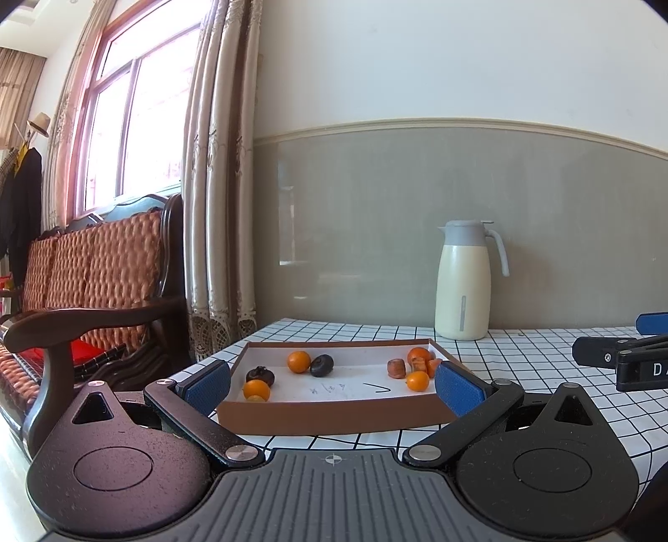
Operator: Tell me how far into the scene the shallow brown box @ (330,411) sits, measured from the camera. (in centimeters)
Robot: The depth is 33.8 centimeters.
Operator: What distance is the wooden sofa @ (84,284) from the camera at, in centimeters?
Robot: It's roughly 101.1 centimeters from the lens.
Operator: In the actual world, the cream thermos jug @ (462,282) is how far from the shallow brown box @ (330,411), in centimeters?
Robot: Around 46.6 centimeters.
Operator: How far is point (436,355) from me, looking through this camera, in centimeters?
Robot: It's about 52.8 centimeters away.
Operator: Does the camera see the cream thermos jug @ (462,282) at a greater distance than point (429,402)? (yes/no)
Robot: yes
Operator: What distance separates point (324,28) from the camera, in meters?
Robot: Estimated at 0.812 meters.
